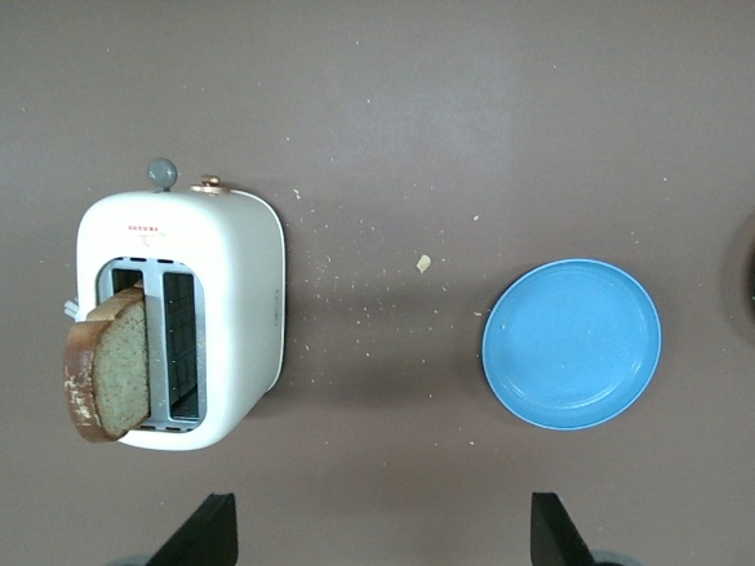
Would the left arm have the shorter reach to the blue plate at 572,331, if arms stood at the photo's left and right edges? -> No.
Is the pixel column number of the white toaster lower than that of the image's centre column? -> Yes.
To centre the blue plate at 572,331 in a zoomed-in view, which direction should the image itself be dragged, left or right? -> Left.
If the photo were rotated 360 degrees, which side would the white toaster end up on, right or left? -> Left.
